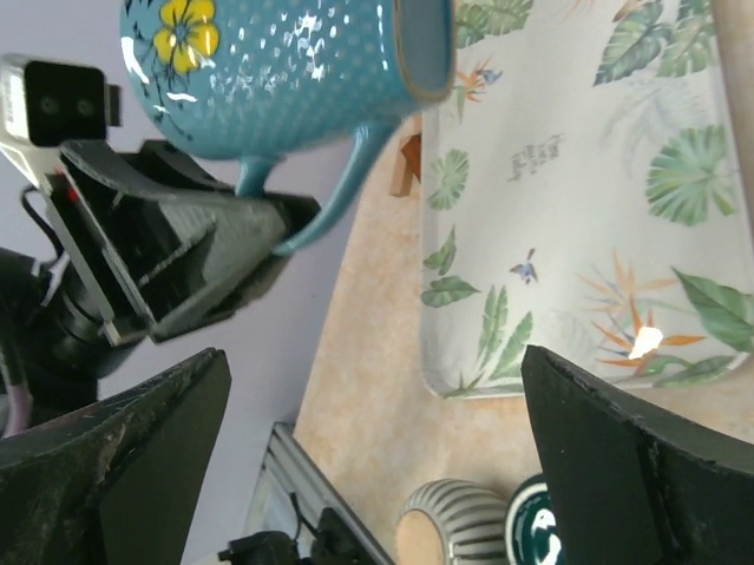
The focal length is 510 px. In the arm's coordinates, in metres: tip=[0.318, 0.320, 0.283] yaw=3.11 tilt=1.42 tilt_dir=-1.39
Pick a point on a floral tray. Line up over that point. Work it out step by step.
Floral tray: pixel (591, 262)
Where the gripper would land: (747, 438)
Offset right in the picture ≈ -0.068 m
Offset up in the picture ≈ 0.141 m
Picture right, in the arm's axes = (cos(yaw), sin(yaw)) = (cos(3.11), sin(3.11)) = (-1.000, 0.032)
Picture up, in the arm's axes = (-sin(yaw), cos(yaw)) = (-0.032, -1.000)
Move = offset right × picture right + offset up × picture up = -0.068 × (-1.000, 0.032) + 0.141 × (-0.032, -1.000) = (0.063, -0.143) m
Target = tip + move = (0.318, 0.320) + (0.063, -0.143) = (0.381, 0.177) m
Distance to move = √(0.063² + (-0.143)²) = 0.156 m
Lined up before the move (within 0.02 m)? 0.156 ≥ 0.02, so no
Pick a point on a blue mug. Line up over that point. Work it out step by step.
Blue mug: pixel (264, 76)
Where the gripper would land: (747, 438)
Offset right in the picture ≈ -0.004 m
Offset up in the picture ≈ 0.088 m
Picture right, in the arm's axes = (cos(yaw), sin(yaw)) = (cos(3.11), sin(3.11)) = (-1.000, 0.032)
Picture up, in the arm's axes = (-sin(yaw), cos(yaw)) = (-0.032, -1.000)
Move = offset right × picture right + offset up × picture up = -0.004 × (-1.000, 0.032) + 0.088 × (-0.032, -1.000) = (0.001, -0.088) m
Target = tip + move = (0.318, 0.320) + (0.001, -0.088) = (0.319, 0.232) m
Distance to move = √(0.001² + (-0.088)²) = 0.088 m
Lined up before the move (within 0.02 m)? 0.088 ≥ 0.02, so no
